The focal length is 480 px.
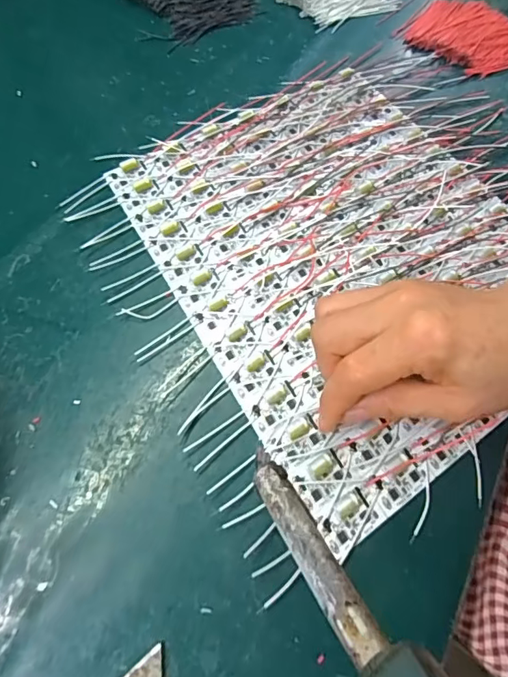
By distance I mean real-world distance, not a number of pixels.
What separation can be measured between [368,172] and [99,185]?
0.669 feet

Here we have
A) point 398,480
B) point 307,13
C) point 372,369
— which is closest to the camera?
point 372,369

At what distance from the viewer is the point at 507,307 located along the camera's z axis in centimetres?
23.7

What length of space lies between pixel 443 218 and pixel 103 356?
0.248 metres

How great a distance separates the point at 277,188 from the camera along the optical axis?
0.340 m

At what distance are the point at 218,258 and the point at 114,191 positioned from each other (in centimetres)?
9.6

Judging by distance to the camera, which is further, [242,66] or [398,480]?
[242,66]

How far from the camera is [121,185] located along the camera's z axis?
0.344 m

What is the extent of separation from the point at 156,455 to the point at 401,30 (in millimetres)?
428

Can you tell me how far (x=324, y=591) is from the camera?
187mm

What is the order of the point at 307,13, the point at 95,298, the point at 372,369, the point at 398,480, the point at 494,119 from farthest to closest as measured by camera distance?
1. the point at 307,13
2. the point at 494,119
3. the point at 95,298
4. the point at 398,480
5. the point at 372,369

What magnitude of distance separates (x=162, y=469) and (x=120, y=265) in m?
0.130

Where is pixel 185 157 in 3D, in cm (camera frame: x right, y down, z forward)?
(-5.3, -14.2, 35.3)

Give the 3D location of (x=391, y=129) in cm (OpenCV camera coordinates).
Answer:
(11.4, -17.3, 36.2)

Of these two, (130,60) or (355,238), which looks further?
(130,60)

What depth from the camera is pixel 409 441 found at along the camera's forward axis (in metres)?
0.289

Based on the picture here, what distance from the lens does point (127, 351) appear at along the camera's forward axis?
0.306 m

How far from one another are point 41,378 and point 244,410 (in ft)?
0.395

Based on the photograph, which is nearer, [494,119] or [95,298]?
[95,298]

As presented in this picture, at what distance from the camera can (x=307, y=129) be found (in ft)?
1.179

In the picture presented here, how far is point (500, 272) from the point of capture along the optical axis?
0.318 metres

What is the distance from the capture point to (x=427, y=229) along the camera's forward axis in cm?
32.9

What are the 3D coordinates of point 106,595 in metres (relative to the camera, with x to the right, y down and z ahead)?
(-0.070, 0.116, 0.270)
